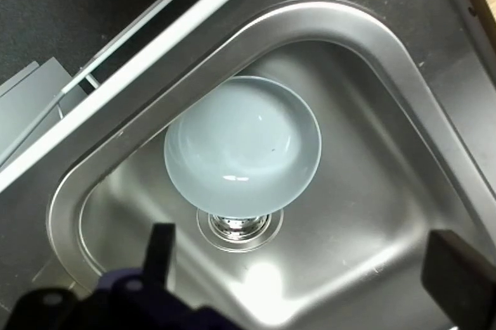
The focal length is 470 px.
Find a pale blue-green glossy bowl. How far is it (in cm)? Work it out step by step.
Pixel: (243, 148)
Opposite edges: (183, 197), (307, 104)
Span in pixels = sqrt((307 - 183)^2 + (197 - 104)^2) = 155 px
Physical span: about 18.5 cm
Distance from the camera = focal length * physical span / span in pixels = 470 * 18.5 / 155 = 56.1 cm
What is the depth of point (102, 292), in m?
0.12
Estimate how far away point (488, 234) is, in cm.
54.6
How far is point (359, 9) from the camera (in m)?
0.40
